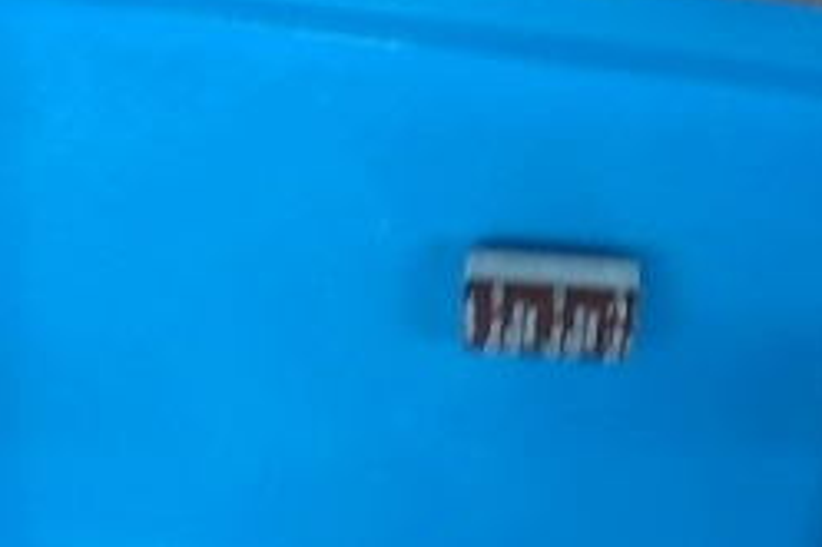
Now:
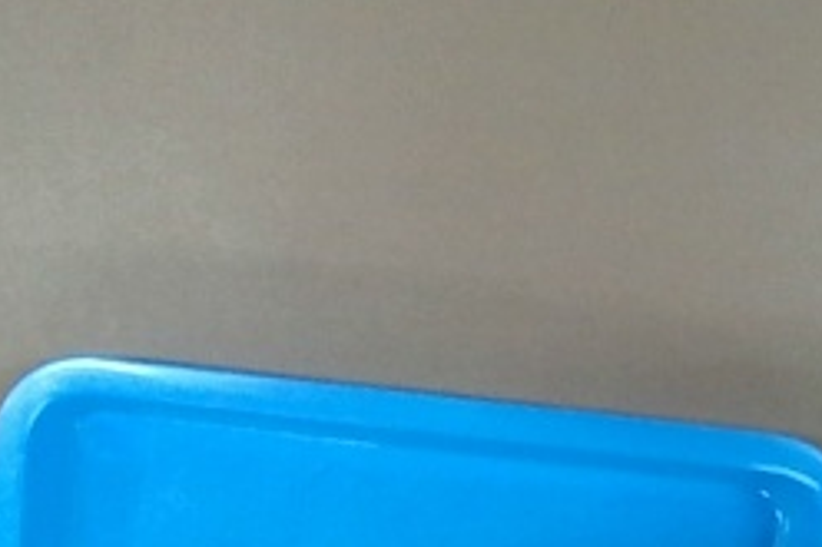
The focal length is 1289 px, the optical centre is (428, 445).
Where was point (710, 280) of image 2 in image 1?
out of view
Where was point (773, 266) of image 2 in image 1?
out of view
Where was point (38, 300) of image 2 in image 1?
out of view
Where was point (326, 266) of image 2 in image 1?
out of view
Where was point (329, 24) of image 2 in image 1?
out of view
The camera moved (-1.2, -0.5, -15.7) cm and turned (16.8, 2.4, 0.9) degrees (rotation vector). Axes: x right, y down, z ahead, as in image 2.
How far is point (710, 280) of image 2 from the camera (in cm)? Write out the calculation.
Match in image 1: out of view, so can't triangulate
Estimated depth ≈ 51.2 cm
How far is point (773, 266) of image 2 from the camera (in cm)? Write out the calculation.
Match in image 1: out of view, so can't triangulate
Estimated depth ≈ 51.1 cm
